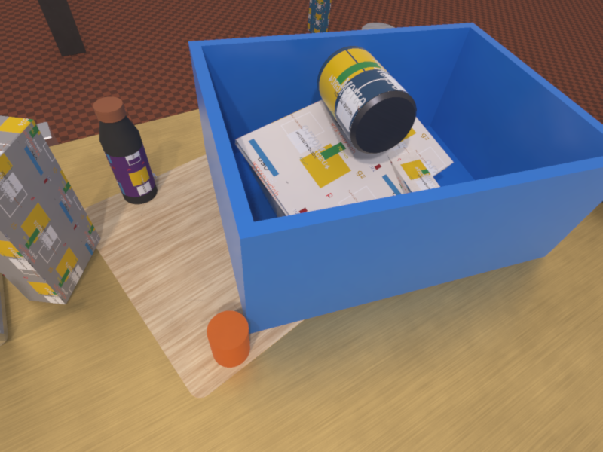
Q: Which is nearest the camera out of the bottle at pixel (x=124, y=151) and the cylinder at pixel (x=229, y=338)?
A: The cylinder
Q: Estimate the camera's range to the can at pixel (x=365, y=100).
A: 36 centimetres
Q: Depth comparison between the spot at (x=436, y=259) and the spot at (x=209, y=35): which is farther?
A: The spot at (x=209, y=35)
